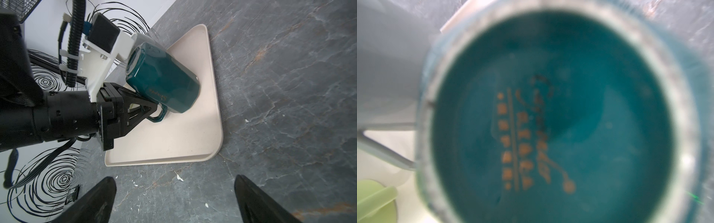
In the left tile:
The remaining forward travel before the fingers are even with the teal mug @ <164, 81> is 122 mm.
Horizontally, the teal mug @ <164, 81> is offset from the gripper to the left.
